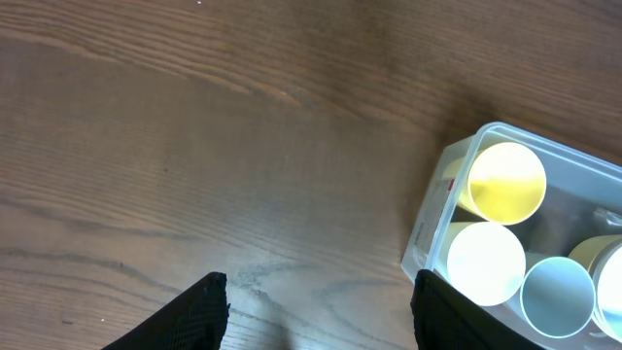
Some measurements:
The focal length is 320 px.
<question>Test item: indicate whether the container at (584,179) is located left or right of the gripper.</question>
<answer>right</answer>
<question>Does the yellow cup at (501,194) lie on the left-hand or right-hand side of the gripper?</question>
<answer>right</answer>
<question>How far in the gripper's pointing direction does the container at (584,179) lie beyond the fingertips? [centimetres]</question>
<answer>22.8</answer>
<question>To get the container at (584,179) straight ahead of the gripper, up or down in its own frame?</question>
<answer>down</answer>
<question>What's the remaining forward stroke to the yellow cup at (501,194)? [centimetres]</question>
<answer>21.1</answer>
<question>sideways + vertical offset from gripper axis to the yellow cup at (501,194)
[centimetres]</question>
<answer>19.5 to the right, 8.8 down</answer>
